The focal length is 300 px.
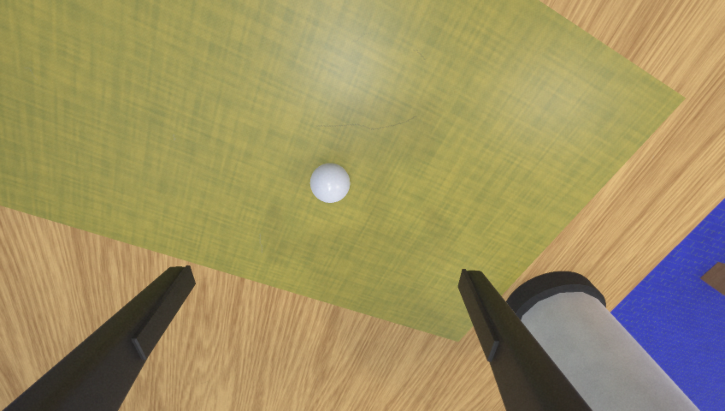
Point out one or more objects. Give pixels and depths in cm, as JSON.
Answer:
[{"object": "ball", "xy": [330, 182], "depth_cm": 20.5}]

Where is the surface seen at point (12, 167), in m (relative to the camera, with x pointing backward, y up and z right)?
(-0.220, 0.028, -0.254)

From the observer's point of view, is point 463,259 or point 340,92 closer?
point 340,92

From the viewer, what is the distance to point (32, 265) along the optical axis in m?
0.27

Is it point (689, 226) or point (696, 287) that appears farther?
point (696, 287)

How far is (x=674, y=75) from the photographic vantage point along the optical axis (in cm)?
20.5

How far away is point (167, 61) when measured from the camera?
0.19 metres

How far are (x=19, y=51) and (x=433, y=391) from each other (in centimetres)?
48.7

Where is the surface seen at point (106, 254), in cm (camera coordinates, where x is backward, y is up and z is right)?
(-26.2, -4.2, -22.1)

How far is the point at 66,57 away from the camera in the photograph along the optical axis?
187 mm

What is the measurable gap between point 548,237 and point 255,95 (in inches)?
10.43

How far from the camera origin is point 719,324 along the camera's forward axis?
67.10 inches

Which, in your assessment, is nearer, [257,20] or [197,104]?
[257,20]

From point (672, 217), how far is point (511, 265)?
139mm

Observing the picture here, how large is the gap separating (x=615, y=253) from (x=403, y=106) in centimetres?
24.6

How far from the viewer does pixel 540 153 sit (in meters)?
0.23

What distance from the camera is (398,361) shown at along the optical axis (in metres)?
0.35

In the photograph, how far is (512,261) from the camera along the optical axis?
0.919 feet
